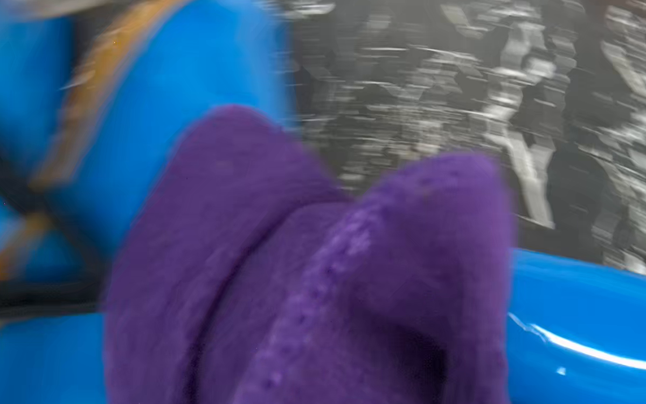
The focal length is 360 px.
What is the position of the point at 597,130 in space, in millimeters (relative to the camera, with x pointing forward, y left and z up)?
(303, -248, 60)

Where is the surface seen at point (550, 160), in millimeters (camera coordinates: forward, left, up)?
(289, -193, 33)

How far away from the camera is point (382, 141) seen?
28.9cm

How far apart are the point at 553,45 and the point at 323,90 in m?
0.237

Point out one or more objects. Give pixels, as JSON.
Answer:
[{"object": "bunched purple cloth", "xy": [313, 315]}]

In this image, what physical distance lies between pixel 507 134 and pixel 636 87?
15.6cm

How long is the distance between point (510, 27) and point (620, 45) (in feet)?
0.392

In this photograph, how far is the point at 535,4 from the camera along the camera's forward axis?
35.4 cm

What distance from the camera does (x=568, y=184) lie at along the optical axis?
282 mm

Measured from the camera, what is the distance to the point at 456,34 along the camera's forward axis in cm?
33.3

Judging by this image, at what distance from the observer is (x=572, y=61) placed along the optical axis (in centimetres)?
32.9

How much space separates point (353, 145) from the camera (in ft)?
0.940

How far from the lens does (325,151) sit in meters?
0.284

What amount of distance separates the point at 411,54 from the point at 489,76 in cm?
7.4

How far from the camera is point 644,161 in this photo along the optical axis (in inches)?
11.55

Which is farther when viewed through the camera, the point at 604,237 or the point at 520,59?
the point at 520,59
